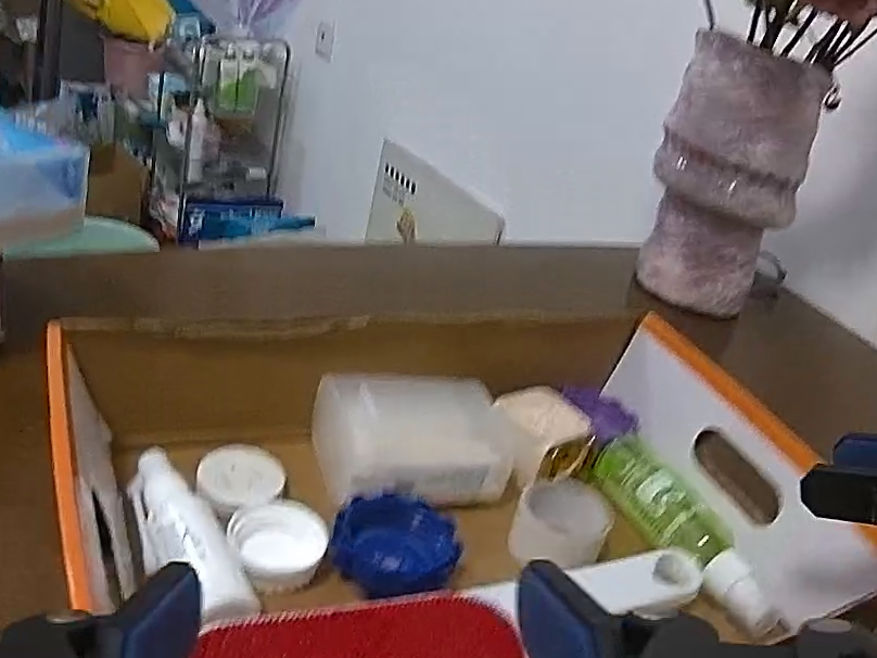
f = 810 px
If the white cap seen at column 731, row 582 were picked up and set down at the translucent white plastic container seen at column 434, row 440, which way would it have moved across the image: left or right? Answer in JSON. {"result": "left"}
To drag the translucent white plastic container seen at column 434, row 440 across to the white cap seen at column 731, row 582, does it go up or down in the image? Answer in JSON. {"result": "down"}
